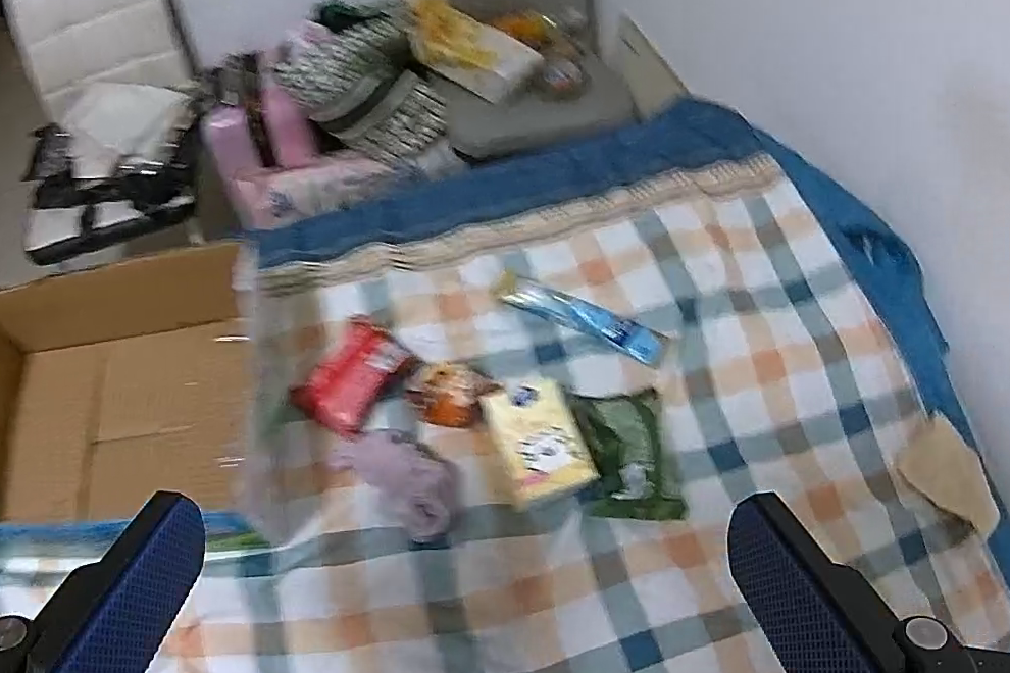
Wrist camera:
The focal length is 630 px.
Operator: Slicing the image top to bottom at a point between the red packet located at (354, 376) and the yellow tissue pack, would the yellow tissue pack be in the right or left half?
1: left
2: right
Robot: 2: right
Operator: Which direction, left or right as seen by the camera, moves the orange snack wrapper horizontally farther from the green pouch?
1: right
2: left
Robot: 2: left
Operator: Suppose the red packet located at (354, 376) gets carried past the yellow tissue pack to its far side. Would it go left or right across the image?
1: right
2: left
Robot: 1: right
Operator: Sweeping the gripper from the image's right edge toward its left edge, which object does it meet first, the orange snack wrapper or the green pouch?
1: the orange snack wrapper
2: the green pouch
Robot: 2: the green pouch
